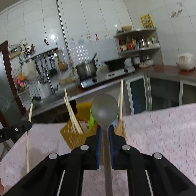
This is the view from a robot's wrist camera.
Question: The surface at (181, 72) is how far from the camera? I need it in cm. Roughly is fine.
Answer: 83

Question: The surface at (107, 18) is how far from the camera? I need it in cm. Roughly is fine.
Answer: 142

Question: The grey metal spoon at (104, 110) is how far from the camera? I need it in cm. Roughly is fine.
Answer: 15

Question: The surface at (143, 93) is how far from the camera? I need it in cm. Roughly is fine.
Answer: 131

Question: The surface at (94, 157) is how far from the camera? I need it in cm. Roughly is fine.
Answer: 8

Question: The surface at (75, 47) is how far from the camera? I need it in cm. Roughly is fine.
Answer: 139

